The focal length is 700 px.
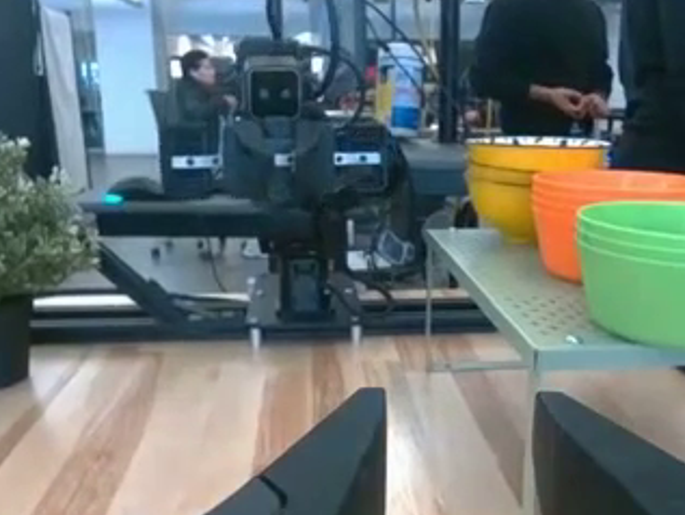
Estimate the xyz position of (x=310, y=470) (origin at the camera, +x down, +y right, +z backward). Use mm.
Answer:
(23, -3, -75)

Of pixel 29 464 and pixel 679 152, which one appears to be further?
pixel 679 152

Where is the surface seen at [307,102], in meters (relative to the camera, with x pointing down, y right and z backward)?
(-0.131, -0.028, -0.611)

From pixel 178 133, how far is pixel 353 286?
29.7 cm

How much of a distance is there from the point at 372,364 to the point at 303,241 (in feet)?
0.51

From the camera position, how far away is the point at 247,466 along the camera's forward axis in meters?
0.50

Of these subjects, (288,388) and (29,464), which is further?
(288,388)

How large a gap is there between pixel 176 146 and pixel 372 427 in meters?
0.53

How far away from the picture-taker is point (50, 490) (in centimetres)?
47.3

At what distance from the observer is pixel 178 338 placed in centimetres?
76.4

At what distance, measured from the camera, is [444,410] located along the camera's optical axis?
1.902 ft

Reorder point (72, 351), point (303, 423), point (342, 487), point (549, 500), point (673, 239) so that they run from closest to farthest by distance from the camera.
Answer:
1. point (342, 487)
2. point (549, 500)
3. point (673, 239)
4. point (303, 423)
5. point (72, 351)

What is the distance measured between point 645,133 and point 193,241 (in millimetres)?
909

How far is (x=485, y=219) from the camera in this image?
0.59 m

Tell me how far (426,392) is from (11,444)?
1.092ft

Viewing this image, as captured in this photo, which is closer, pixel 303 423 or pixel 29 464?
pixel 29 464

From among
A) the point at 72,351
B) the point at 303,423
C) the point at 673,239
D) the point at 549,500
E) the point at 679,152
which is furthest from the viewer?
the point at 679,152

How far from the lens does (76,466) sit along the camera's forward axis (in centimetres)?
50.5

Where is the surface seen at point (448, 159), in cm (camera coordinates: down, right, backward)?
(-19.3, 21.2, -139.2)

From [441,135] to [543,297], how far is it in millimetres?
1353

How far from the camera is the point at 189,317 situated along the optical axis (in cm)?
76.8

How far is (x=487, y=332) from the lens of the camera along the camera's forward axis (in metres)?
0.78

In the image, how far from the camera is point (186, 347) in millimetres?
735
